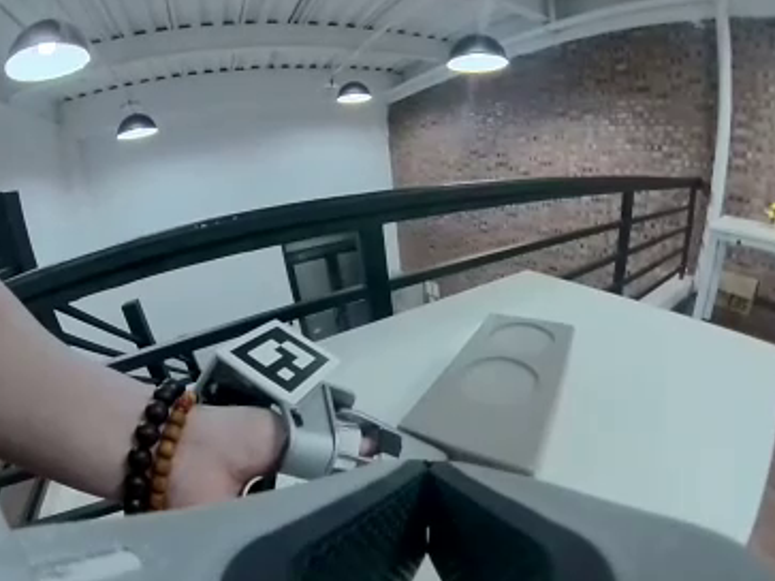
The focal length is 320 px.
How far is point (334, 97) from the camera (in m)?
4.629
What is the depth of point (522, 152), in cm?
355.6
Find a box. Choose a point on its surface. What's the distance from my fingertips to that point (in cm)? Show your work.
Where the fingertips would meet: at (413, 454), depth ~ 10.7 cm
Box: at (492, 381), depth ~ 31.1 cm
Forward = object depth - fingertip depth = 31.1 - 10.7 = 20.4 cm
Right of the fingertips ~ 6.5 cm
Down from the fingertips ~ 2.5 cm
Distance = sqrt(forward**2 + right**2 + down**2) = sqrt(20.4**2 + 6.5**2 + 2.5**2) = 21.6 cm
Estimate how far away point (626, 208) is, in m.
1.428
